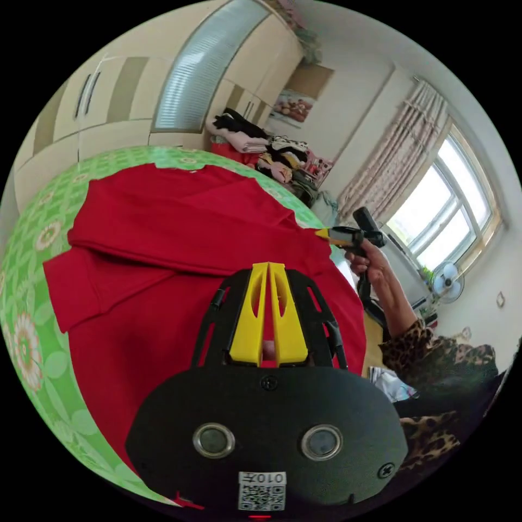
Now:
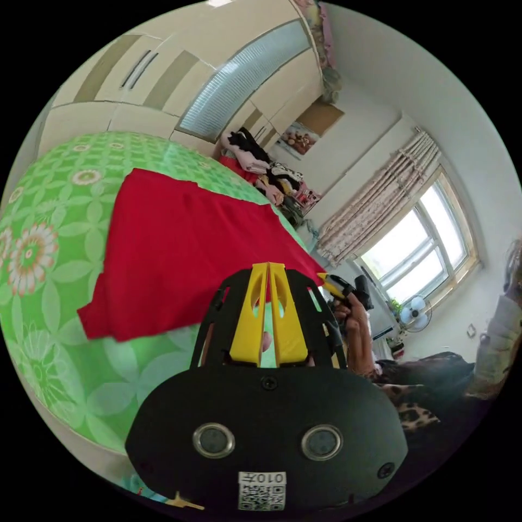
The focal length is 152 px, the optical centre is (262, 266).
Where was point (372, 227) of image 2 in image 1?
[395, 189]
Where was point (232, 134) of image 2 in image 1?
[217, 117]
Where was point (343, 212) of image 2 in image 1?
[360, 177]
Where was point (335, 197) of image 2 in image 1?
[348, 161]
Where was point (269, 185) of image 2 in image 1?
[273, 162]
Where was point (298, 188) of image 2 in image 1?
[306, 159]
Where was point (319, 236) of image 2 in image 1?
[339, 207]
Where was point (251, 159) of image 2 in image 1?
[245, 139]
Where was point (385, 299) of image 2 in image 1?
[416, 267]
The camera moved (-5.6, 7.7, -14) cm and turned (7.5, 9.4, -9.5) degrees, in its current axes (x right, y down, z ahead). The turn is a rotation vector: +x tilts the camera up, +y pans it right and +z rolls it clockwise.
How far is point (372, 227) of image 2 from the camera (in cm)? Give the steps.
Same point in image 1: (395, 189)
Lens distortion: too large to triangulate
Estimated depth ≈ 201.9 cm
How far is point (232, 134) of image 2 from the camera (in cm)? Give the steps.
Same point in image 1: (217, 117)
Lens distortion: too large to triangulate
Estimated depth ≈ 128.0 cm
